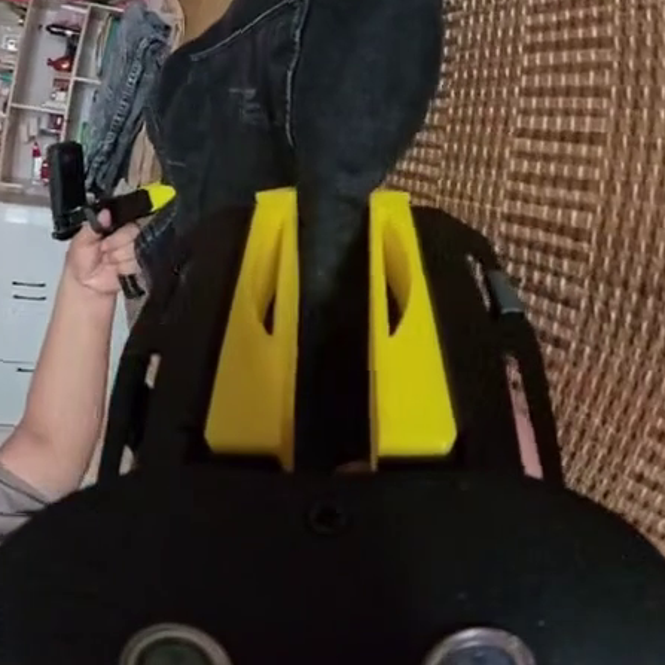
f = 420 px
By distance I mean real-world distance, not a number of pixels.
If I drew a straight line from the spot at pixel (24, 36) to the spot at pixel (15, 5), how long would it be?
0.33m
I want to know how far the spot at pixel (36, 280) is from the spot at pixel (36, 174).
1.12m
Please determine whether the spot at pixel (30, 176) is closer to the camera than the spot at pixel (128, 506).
no
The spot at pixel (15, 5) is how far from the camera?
2.07m
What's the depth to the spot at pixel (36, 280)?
2.46m
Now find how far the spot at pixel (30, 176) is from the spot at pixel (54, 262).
1.10m
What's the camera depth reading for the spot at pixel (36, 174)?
2.85m
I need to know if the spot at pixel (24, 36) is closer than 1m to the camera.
no
